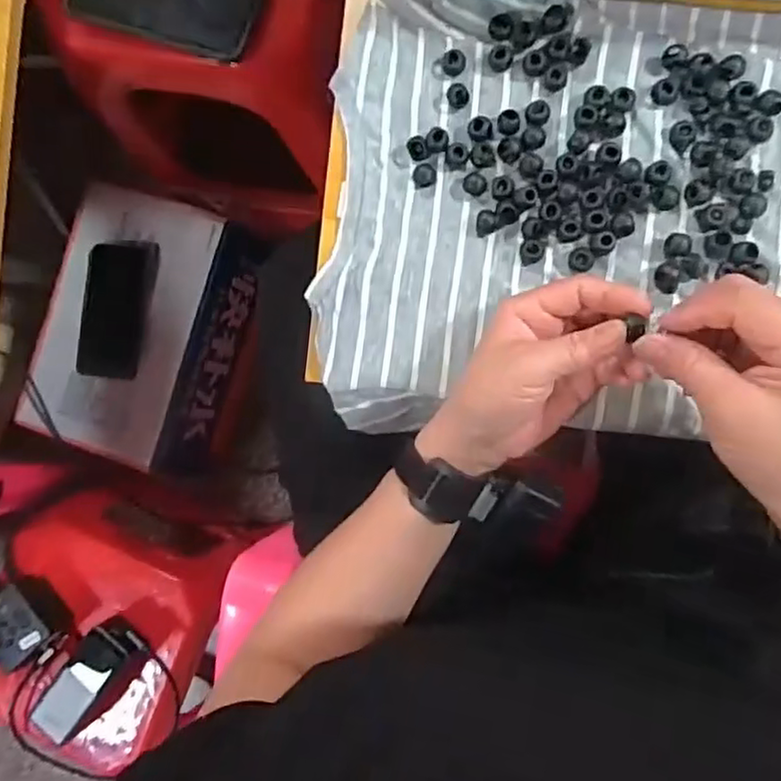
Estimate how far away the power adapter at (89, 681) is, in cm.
72.2
